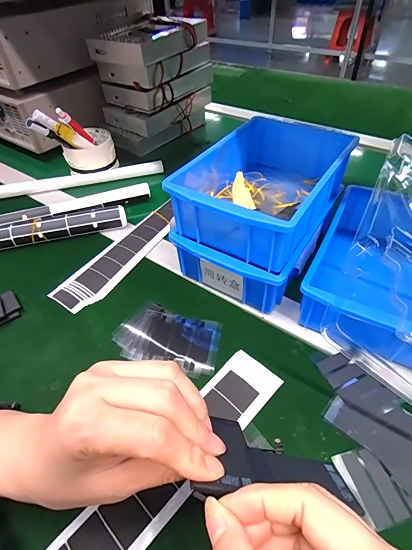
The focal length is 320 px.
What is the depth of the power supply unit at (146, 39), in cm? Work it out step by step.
Edge pixels: (91, 59), (206, 22)
Real size ≈ 21.8 cm
Size in the image = √((206 - 91)² + (59 - 22)²) = 121 px
Depth = focal length × real size / size in the image = 320 × 21.8 / 121 = 57.7 cm
